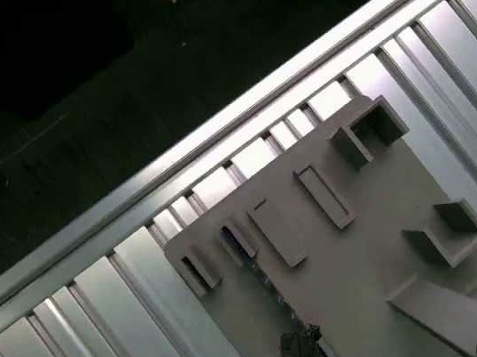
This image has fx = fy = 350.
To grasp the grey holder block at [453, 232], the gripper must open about 4.9 centimetres.
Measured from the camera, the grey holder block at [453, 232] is 27.6 centimetres away.
